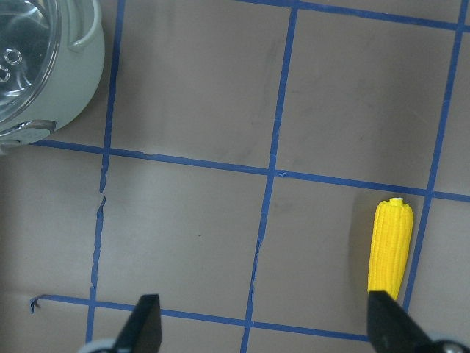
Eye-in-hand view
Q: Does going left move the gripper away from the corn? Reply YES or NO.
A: YES.
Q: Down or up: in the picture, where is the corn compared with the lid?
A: down
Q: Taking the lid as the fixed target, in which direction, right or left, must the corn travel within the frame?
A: left
